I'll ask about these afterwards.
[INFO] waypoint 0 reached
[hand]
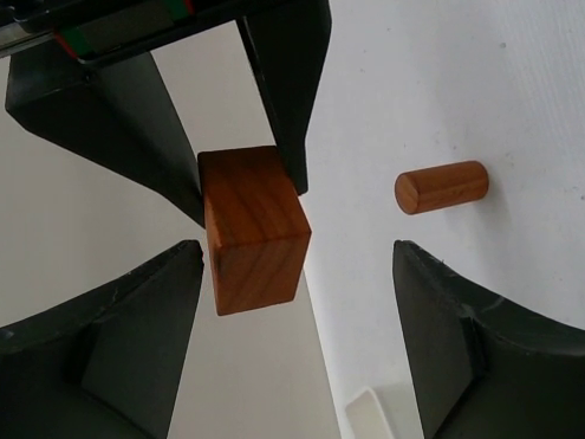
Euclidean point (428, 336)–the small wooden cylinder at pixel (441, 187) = 8.3 in
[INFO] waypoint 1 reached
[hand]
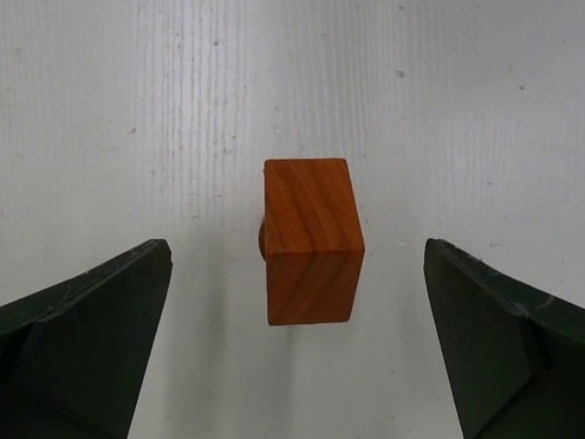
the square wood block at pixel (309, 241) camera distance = 5.5 in
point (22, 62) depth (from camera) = 8.2 in
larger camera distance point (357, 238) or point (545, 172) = point (545, 172)
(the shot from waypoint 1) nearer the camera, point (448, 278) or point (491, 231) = point (448, 278)
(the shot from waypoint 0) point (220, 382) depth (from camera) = 24.8 in
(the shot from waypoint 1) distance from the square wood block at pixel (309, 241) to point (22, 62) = 6.5 in
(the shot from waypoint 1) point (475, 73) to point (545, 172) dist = 2.4 in
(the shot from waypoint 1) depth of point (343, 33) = 8.6 in
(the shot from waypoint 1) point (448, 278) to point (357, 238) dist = 1.2 in
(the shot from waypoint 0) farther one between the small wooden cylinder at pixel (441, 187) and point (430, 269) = the small wooden cylinder at pixel (441, 187)
